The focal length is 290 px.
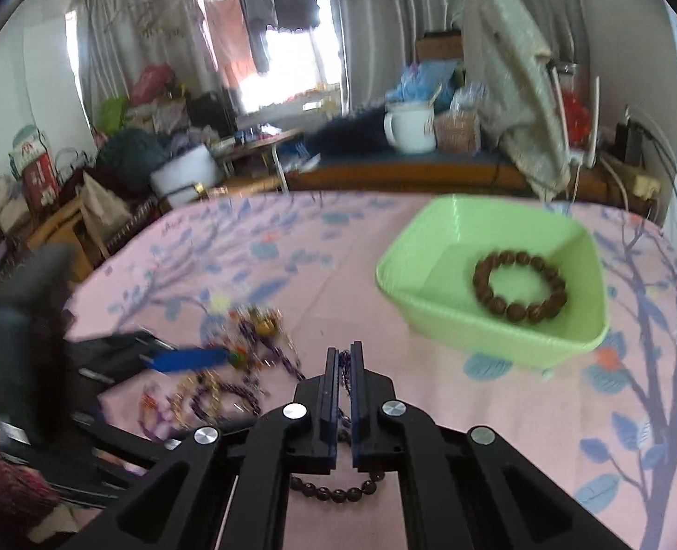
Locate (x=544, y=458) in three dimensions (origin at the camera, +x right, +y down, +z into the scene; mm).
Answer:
(125, 111, 111)

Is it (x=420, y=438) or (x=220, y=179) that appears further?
(x=220, y=179)

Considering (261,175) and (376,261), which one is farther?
(261,175)

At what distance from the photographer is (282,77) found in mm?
1685

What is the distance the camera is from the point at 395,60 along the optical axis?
1162mm

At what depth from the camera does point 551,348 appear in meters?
0.128

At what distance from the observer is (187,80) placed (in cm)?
178.7

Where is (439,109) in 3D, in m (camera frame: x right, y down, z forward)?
(0.188, -0.315, 0.449)

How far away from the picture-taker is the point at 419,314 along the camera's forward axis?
7.28 inches

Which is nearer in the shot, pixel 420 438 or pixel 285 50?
pixel 420 438

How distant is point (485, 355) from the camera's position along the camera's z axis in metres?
0.182

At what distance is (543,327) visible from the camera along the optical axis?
180mm

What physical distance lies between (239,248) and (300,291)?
16.9cm

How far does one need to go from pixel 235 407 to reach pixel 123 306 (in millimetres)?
318

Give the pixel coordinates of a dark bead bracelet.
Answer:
(338, 492)

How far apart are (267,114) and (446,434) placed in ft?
7.307

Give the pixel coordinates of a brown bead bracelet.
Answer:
[519,287]

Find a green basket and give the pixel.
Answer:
(440, 321)

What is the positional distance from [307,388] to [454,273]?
21.2 centimetres

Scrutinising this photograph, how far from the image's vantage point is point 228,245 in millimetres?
426

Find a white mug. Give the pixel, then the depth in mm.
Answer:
[409,126], 431 mm
